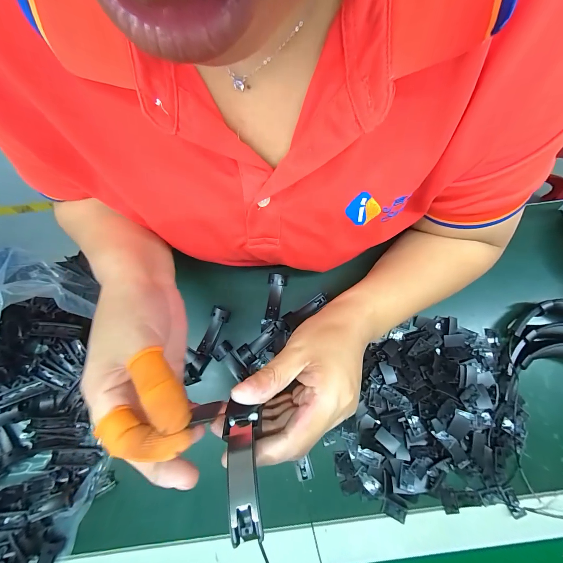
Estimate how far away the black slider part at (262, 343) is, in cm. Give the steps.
Edge pixels: (241, 360), (285, 324)
Physical span: about 7.2 cm
Span in pixels = sqrt((285 - 241)^2 + (360 - 324)^2) = 57 px
Focal length: about 270 px
Depth = focal length * physical span / span in pixels = 270 * 7.2 / 57 = 34.1 cm
